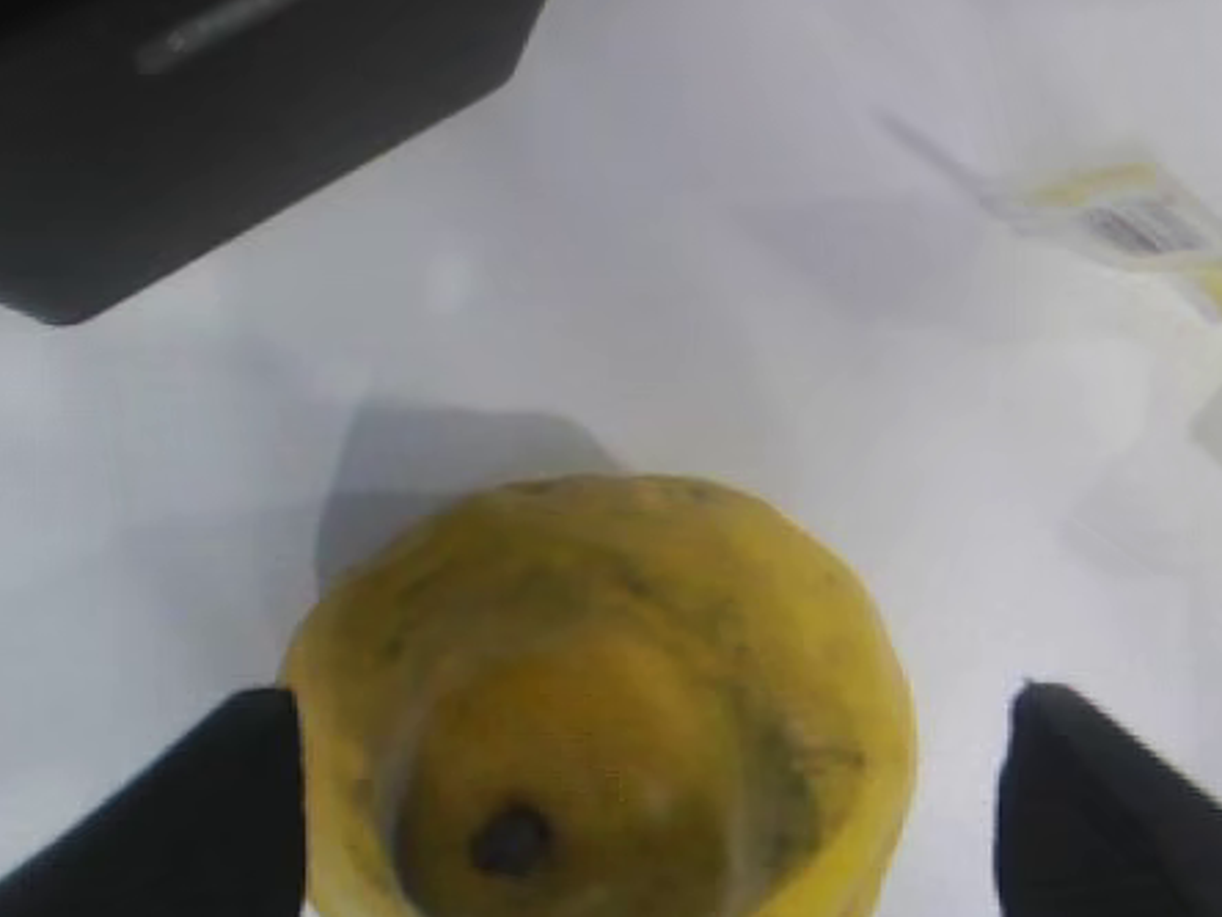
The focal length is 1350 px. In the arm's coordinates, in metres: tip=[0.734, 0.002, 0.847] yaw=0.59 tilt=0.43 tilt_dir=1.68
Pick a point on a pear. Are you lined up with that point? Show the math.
Pear: at (615, 775)
Spot straight below the gripper: (654, 781)
Error right in the picture: about -0.006 m
Error up in the picture: about 0.003 m
Picture right, in the arm's axes = (cos(yaw), sin(yaw)) = (cos(0.59), sin(0.59)) = (0.831, 0.556)
Picture up, in the arm's axes = (-sin(yaw), cos(yaw)) = (-0.556, 0.831)
Move = error right * picture right + error up * picture up = -0.006 * (0.831, 0.556) + 0.003 * (-0.556, 0.831) = (-0.007, -0.001) m
New position = tip + move = (0.734, 0.002) + (-0.007, -0.001) = (0.727, 0.001) m
Length of the move = sqrt((-0.007)^2 + (-0.001)^2) = 0.007 m
Lined up (within 0.02 m)? 0.007 < 0.02, so yes
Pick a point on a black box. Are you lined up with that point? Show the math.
Black box: at (163, 34)
Spot straight below the gripper: (654, 781)
Error right in the picture: about -0.040 m
Error up in the picture: about 0.058 m
Picture right, in the arm's axes = (cos(yaw), sin(yaw)) = (cos(0.59), sin(0.59)) = (0.831, 0.556)
Picture up, in the arm's axes = (-sin(yaw), cos(yaw)) = (-0.556, 0.831)
Move = error right * picture right + error up * picture up = -0.040 * (0.831, 0.556) + 0.058 * (-0.556, 0.831) = (-0.065, 0.026) m
New position = tip + move = (0.734, 0.002) + (-0.065, 0.026) = (0.669, 0.028) m
Length of the move = sqrt((-0.065)^2 + 0.026^2) = 0.070 m
Lined up (within 0.02 m)? 0.070 >= 0.02, so no
